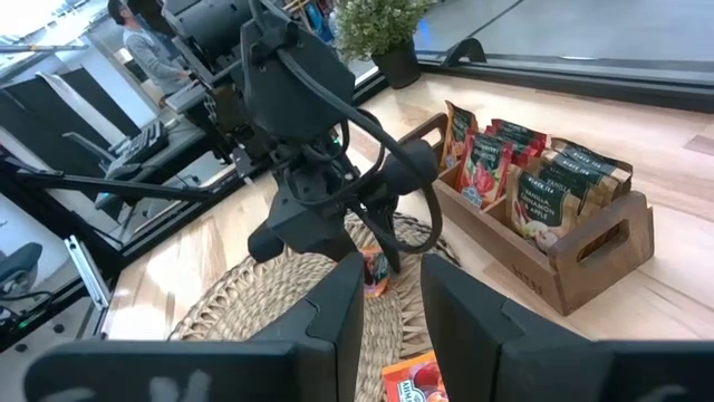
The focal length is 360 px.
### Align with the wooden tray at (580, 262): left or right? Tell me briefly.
right

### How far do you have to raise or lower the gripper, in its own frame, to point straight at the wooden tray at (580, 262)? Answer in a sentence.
Go 6.0 cm down.

